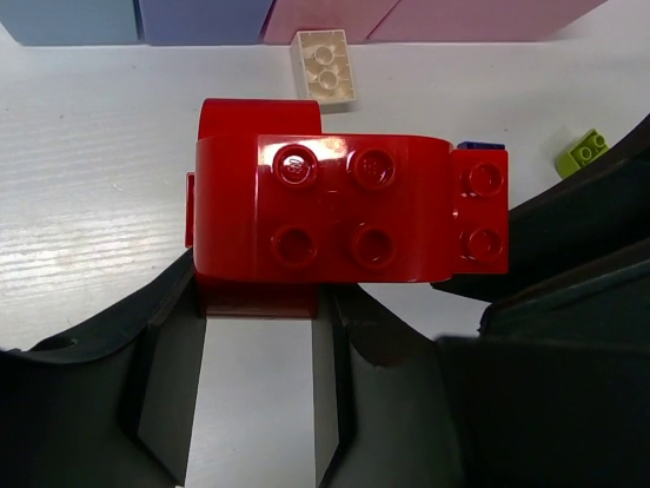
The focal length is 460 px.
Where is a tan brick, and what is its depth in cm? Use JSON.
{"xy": [325, 65], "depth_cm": 29.0}
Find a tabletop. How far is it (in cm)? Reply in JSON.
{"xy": [38, 192], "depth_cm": 26.5}
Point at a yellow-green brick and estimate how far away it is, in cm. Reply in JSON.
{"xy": [581, 151], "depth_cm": 32.1}
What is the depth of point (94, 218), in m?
0.269
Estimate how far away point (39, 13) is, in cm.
24.1
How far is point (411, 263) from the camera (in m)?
0.098
